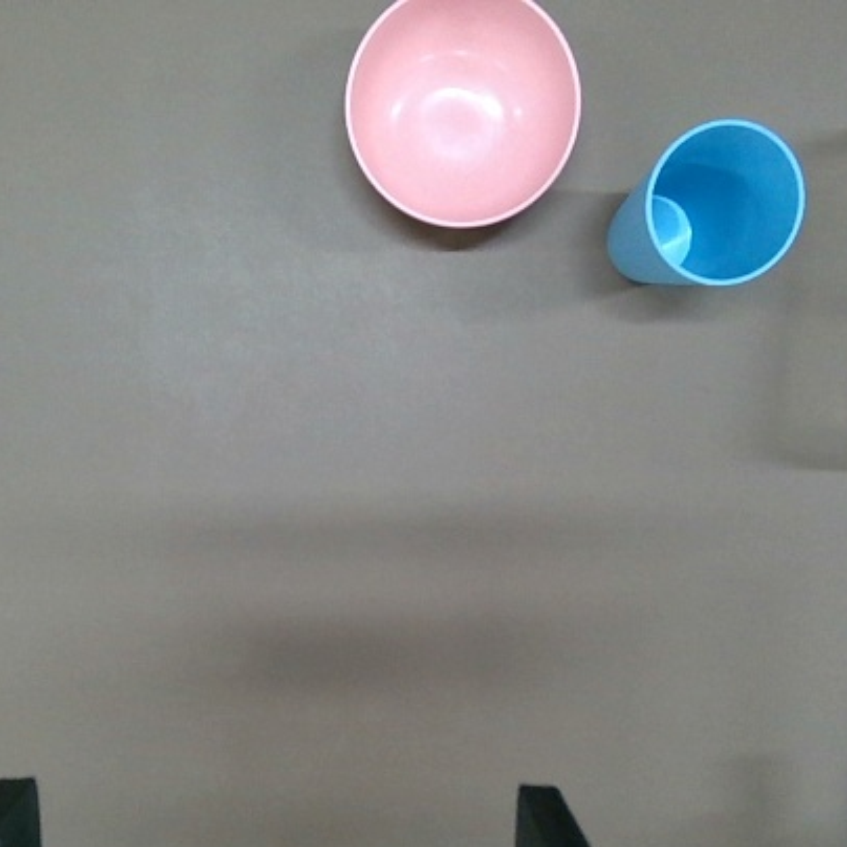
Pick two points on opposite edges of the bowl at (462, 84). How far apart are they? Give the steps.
True size ≈ 13.4 cm
Edges: (346, 114), (579, 114)
Size in pixels = 579 - 346 = 233 px
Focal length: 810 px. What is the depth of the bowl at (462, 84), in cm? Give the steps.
Distance = focal length * true size / size in pixels = 810 * 13.4 / 233 = 46.6 cm
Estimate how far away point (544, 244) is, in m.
0.522
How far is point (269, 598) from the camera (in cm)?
55.7
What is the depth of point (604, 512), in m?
0.549
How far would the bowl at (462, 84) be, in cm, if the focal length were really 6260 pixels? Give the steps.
Distance = focal length * true size / size in pixels = 6260 * 13.4 / 233 = 360.0 cm
